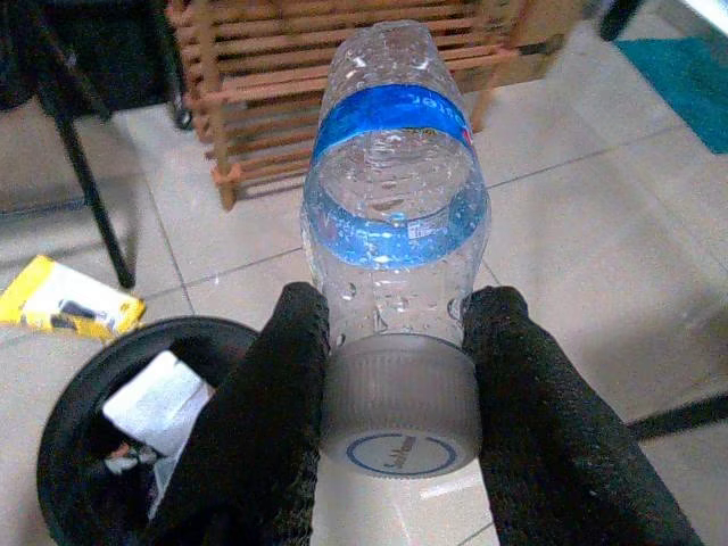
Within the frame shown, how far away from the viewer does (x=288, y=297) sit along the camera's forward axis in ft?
0.306

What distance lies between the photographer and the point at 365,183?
99mm

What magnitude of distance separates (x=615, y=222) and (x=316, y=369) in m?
1.109

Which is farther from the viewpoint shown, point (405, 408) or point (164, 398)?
point (164, 398)

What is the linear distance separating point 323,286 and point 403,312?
2.1 centimetres

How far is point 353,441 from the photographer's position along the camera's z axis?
7.6 cm

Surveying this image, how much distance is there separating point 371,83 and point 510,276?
2.746 ft

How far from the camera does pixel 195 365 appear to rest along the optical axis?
56.8cm

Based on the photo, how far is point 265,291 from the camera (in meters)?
0.804

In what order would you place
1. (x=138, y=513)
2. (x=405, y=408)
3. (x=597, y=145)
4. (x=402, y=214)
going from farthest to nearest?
(x=597, y=145)
(x=138, y=513)
(x=402, y=214)
(x=405, y=408)

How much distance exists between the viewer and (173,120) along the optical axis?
94.4 cm

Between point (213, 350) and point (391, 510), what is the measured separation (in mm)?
359

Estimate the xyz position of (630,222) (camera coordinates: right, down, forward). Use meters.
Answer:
(0.601, -0.105, 1.025)

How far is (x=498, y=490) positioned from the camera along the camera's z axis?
7.3 centimetres

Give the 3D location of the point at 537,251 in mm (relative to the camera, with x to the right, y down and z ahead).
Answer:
(358, -35, 944)

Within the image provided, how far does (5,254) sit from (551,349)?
928 millimetres

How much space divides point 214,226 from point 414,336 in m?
0.822

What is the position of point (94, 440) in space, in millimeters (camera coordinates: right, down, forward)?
(-289, 185, 491)

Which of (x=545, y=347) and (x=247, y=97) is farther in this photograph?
(x=247, y=97)

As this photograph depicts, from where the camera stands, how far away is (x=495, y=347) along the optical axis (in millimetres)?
79

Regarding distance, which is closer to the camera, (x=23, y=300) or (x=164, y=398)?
(x=164, y=398)

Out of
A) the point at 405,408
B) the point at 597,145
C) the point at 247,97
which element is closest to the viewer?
the point at 405,408

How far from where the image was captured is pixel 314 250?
0.104 meters
